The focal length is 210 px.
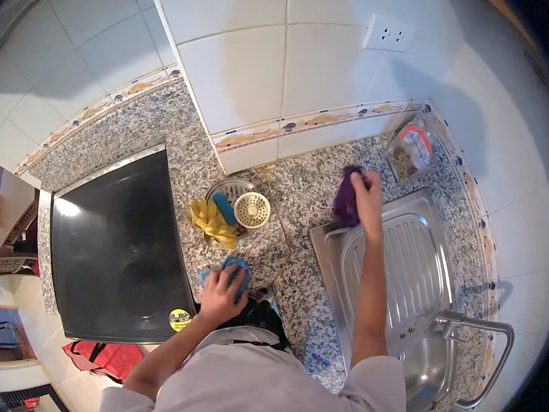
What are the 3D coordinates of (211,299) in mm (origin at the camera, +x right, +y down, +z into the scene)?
(-129, 197, 395)

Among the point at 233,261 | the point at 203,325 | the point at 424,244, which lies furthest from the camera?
the point at 424,244

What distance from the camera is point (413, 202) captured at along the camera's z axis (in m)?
0.550

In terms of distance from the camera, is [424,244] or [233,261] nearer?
[233,261]

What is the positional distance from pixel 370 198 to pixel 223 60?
34.6 cm

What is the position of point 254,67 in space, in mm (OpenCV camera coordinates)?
(-25, -202, 258)

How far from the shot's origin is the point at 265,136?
435 mm

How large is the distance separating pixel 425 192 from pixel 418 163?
0.476 feet

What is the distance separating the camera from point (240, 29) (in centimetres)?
18.9

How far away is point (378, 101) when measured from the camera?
0.427m

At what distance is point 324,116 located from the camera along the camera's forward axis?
431mm

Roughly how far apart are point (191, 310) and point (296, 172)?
45.9 cm

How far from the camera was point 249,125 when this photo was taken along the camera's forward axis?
0.384 m

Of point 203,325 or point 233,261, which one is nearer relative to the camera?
point 203,325

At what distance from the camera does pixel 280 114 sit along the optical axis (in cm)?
38.0

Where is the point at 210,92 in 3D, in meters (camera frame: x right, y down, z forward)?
(-0.094, -0.174, 0.278)

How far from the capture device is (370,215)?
37.0 centimetres

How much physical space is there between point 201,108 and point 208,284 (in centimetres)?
35.1

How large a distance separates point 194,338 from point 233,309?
0.350ft

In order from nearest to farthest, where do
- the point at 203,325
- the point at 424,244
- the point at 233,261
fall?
the point at 203,325 < the point at 233,261 < the point at 424,244

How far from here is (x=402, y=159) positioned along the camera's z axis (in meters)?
0.514

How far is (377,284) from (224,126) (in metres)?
0.418
